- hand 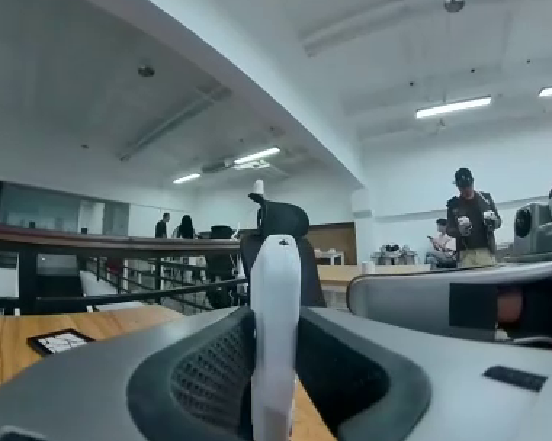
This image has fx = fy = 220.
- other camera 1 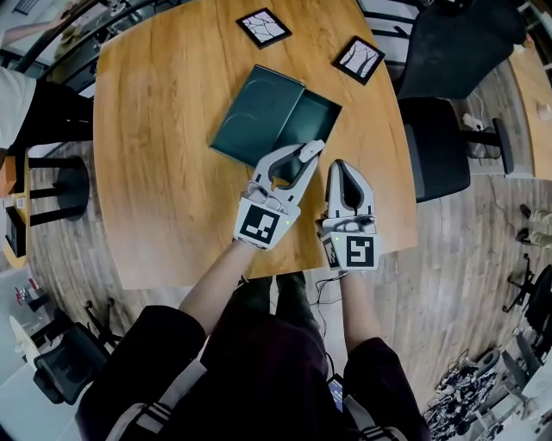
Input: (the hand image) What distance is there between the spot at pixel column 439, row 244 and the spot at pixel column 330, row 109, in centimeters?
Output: 318 centimetres
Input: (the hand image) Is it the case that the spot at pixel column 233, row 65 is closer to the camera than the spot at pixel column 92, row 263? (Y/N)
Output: Y
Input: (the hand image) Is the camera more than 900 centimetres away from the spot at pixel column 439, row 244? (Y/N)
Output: N
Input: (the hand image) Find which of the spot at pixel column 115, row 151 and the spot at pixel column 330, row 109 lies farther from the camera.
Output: the spot at pixel column 115, row 151
